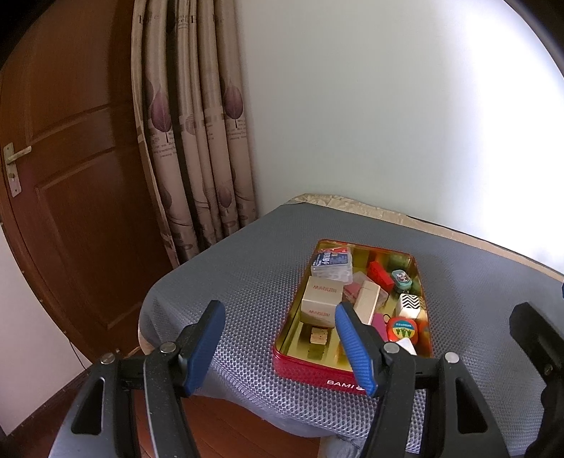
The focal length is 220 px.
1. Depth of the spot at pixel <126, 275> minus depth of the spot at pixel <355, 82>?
15.0 cm
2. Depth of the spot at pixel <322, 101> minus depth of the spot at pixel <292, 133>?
-11.5 cm
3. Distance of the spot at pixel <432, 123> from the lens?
48.2 cm
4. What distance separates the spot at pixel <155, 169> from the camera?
64.7 cm
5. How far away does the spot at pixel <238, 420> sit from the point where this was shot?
51.6 cm
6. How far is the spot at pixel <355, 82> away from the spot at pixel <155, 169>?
72.5 cm
